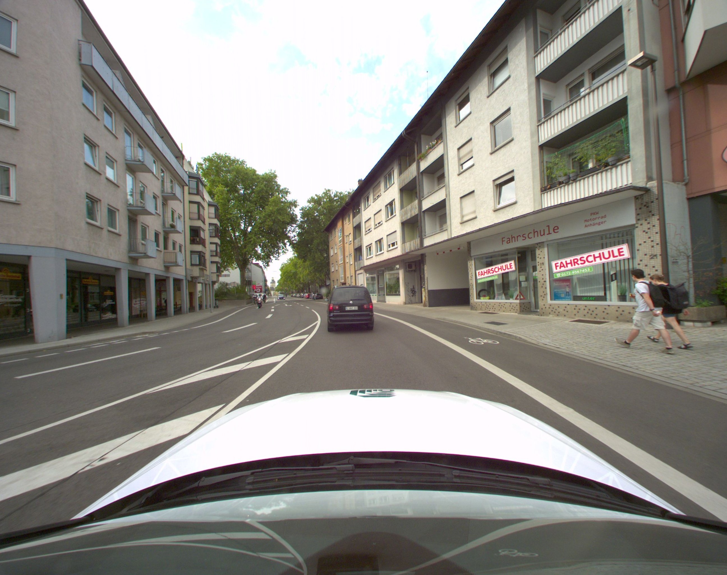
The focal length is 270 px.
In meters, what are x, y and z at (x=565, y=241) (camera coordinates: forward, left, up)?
(10.87, -7.86, 1.74)

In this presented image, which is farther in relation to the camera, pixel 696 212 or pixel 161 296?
pixel 161 296

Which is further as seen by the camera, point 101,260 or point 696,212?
point 101,260

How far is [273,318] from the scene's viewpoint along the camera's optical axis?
57.5 ft

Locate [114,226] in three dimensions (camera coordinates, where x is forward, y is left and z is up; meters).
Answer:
(15.62, 14.57, 3.36)

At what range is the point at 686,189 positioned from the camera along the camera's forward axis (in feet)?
26.3

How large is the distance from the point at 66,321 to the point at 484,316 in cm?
1797

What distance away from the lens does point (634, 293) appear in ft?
19.7

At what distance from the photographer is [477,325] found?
10.3m

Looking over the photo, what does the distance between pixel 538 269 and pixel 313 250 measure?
48.6 meters

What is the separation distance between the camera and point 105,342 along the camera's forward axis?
11.1m

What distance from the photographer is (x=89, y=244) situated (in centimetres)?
1304

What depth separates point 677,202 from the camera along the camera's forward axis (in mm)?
7901

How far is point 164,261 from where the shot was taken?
856 inches

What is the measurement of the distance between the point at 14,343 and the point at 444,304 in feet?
71.0

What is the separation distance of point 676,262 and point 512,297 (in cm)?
567

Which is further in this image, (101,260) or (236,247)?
(236,247)

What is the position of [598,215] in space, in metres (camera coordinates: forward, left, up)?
(9.00, -7.59, 2.30)

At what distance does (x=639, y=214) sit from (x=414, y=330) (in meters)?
7.55

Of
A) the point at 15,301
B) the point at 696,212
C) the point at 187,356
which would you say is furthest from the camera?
the point at 15,301

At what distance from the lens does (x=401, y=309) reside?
19582mm

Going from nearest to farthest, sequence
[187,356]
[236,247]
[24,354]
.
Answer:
1. [187,356]
2. [24,354]
3. [236,247]

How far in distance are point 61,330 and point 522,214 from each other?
19.0 m
